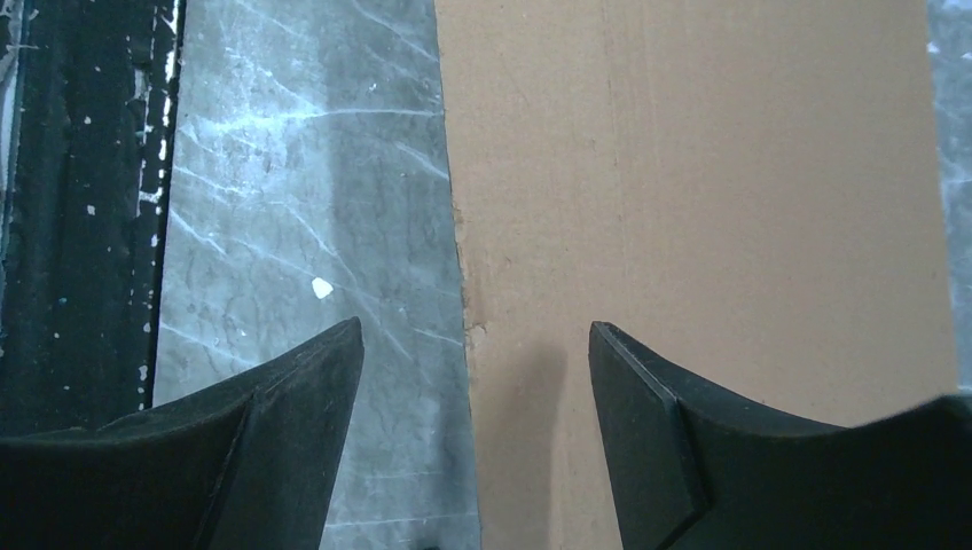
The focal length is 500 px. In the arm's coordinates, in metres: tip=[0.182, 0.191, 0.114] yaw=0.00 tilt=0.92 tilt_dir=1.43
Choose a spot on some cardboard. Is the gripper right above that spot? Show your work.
Cardboard: at (694, 138)
Going straight down, the gripper lands at: (471, 332)
Offset right in the image ≈ 0.086 m
Offset up in the image ≈ 0.071 m
Image right, in the arm's axes = (cos(yaw), sin(yaw)) = (cos(0.00), sin(0.00)) = (1.000, 0.000)
Image up, in the arm's axes = (-sin(yaw), cos(yaw)) = (0.000, 1.000)
Move = offset right × image right + offset up × image up = 0.086 × (1.000, 0.000) + 0.071 × (0.000, 1.000) = (0.086, 0.071) m
Goal = tip + move = (0.182, 0.191) + (0.086, 0.071) = (0.268, 0.262) m
Length of the move = √(0.086² + 0.071²) = 0.112 m
Lined up (within 0.02 m)? 0.112 ≥ 0.02, so no
